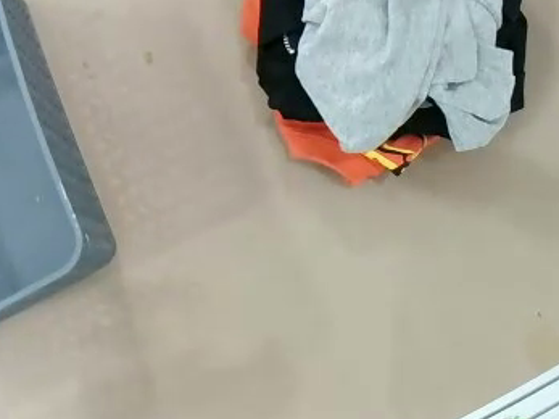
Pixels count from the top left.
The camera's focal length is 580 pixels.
Prompt: i need the depth for pixel (x=282, y=334)
In m, please.
Response: 0.48

Prompt: How far does pixel (x=268, y=178) lie from the point of view of this shot, in m?
Response: 0.49

Prompt: What distance is pixel (x=73, y=157) from the camera at, in m?
Response: 0.45

Prompt: Order pixel (x=252, y=279) and pixel (x=556, y=413) by distance to the camera: which is closest?
Response: pixel (x=252, y=279)

Prompt: Tell me the distance from the viewpoint to pixel (x=287, y=400). In m, please.
Response: 0.47

Prompt: In this picture, how far from the camera is pixel (x=389, y=289), in m?
Response: 0.49

